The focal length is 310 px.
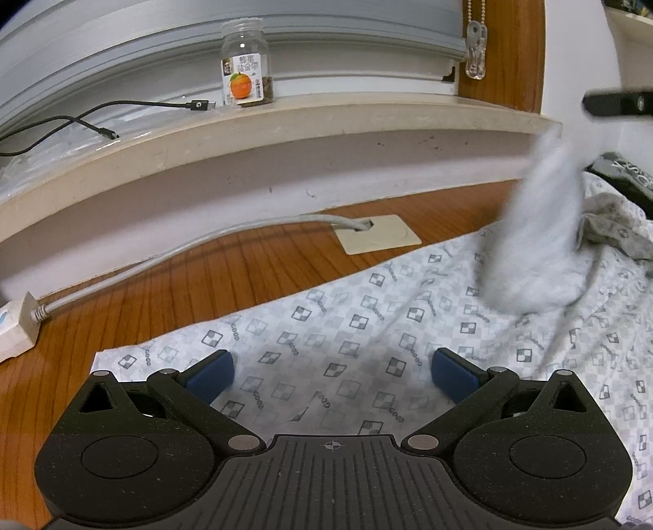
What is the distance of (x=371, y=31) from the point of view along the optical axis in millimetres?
261

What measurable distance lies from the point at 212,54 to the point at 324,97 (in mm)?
126

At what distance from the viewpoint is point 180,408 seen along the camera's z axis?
0.07 m

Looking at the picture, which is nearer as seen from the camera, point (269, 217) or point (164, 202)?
point (164, 202)

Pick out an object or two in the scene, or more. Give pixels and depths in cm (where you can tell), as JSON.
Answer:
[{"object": "power strip", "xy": [12, 330]}, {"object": "glass jar", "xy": [245, 65]}, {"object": "light grey garment", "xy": [534, 228]}, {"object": "checker-patterned sheet", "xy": [326, 338], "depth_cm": 16.6}, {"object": "wooden table", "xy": [163, 285], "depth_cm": 21.7}, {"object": "mottled grey garment", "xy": [612, 228]}]

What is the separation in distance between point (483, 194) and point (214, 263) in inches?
12.70

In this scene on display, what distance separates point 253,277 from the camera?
0.732 ft

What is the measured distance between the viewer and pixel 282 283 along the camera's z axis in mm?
218

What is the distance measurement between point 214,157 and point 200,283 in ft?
0.35

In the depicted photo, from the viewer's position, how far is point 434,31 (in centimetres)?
28.5

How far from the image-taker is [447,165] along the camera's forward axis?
337 millimetres

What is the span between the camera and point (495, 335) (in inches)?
6.40

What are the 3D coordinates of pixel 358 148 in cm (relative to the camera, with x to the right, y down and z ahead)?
(2.5, -12.8, 28.1)

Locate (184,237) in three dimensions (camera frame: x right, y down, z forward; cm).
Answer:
(-13.6, -3.8, 25.4)

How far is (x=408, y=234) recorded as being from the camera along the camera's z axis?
26.7 cm

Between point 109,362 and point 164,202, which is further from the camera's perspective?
point 164,202

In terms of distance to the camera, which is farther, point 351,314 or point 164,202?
point 164,202

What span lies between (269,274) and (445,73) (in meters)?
0.39
